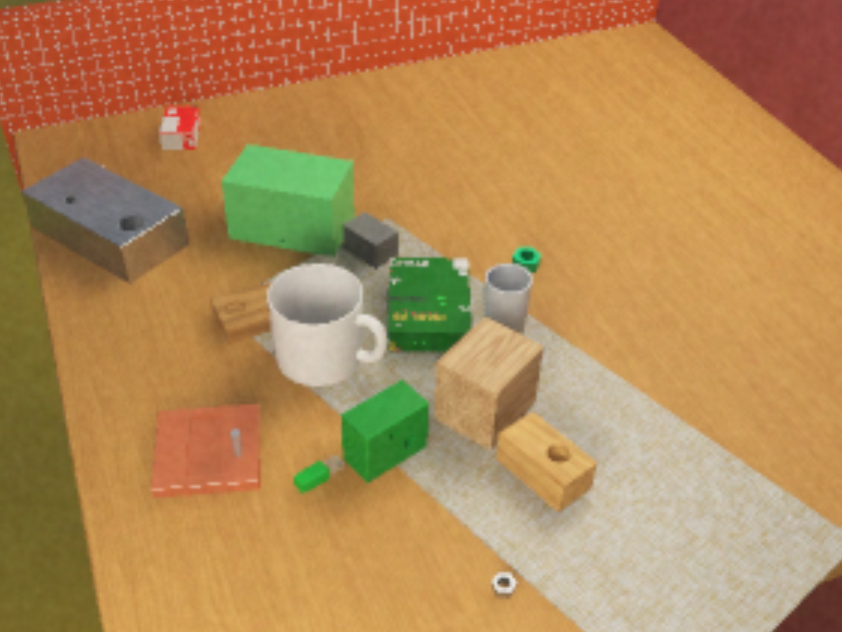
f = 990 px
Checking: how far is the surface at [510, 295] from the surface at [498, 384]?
around 113 millimetres
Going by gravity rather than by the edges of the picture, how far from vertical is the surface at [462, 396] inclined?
around 1 deg
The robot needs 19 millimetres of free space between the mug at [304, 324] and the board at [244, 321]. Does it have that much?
no
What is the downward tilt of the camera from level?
around 42 deg
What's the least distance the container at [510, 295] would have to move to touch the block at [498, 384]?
around 35 millimetres
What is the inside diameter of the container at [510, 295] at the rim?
around 39 millimetres
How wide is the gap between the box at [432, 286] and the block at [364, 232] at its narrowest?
around 19 millimetres
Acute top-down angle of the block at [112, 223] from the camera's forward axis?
around 55 deg
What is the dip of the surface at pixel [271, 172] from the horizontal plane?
around 1 deg
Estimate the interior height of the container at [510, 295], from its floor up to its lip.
around 68 millimetres
